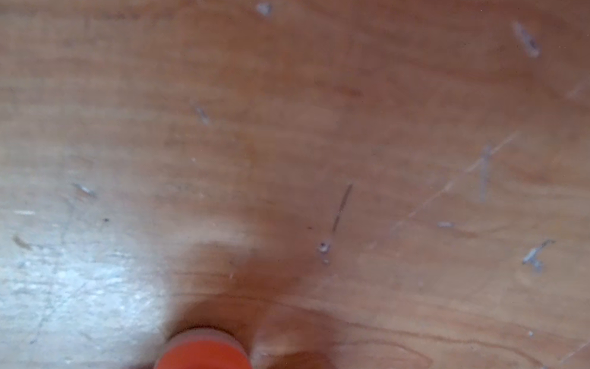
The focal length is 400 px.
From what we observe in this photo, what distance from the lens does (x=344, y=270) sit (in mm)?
103

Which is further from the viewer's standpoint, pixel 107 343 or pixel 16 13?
pixel 107 343

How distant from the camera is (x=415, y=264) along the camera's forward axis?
10.6cm

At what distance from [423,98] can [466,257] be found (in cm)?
4.1

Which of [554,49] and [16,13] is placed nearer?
[16,13]

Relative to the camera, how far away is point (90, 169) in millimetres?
80

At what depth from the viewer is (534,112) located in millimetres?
97

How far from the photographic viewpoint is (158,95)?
0.078 meters

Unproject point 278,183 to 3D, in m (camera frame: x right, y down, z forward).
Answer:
(-0.004, 0.000, 0.091)

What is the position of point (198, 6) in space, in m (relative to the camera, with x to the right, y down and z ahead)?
(-0.018, -0.030, 0.075)

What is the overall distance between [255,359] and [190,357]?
24 mm

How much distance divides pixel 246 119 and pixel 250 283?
0.038m

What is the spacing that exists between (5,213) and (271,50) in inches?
2.64

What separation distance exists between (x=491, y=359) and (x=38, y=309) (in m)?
0.125

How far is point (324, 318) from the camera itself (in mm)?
107

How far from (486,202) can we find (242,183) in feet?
0.185

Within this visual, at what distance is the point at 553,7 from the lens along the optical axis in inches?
3.54

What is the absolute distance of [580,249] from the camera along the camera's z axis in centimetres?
11.4

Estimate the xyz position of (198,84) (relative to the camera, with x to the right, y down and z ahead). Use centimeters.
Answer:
(-2.0, -1.9, 7.9)

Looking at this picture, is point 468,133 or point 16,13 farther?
point 468,133

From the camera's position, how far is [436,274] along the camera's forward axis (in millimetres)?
109
